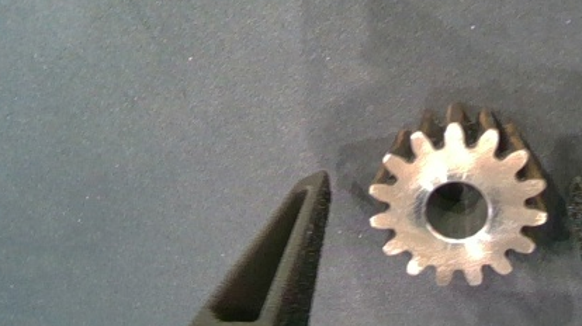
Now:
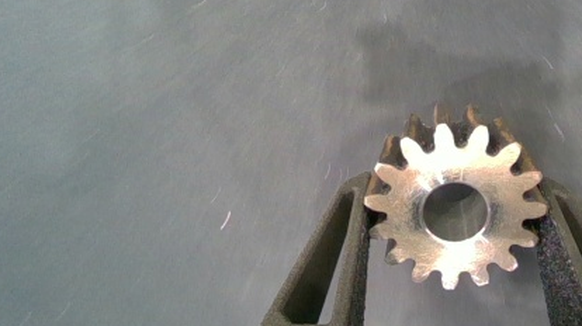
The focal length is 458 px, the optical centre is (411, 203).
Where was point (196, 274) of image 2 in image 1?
out of view
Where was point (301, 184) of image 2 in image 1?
hidden
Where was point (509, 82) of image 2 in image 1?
[546, 84]
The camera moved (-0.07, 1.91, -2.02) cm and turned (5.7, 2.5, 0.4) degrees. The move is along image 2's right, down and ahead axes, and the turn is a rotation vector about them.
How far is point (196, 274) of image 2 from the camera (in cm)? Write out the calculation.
Match in image 1: out of view, so can't triangulate
Depth ≈ 17.4 cm
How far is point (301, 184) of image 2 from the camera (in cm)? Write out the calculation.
Match in image 1: hidden, so can't triangulate
Depth ≈ 16.0 cm
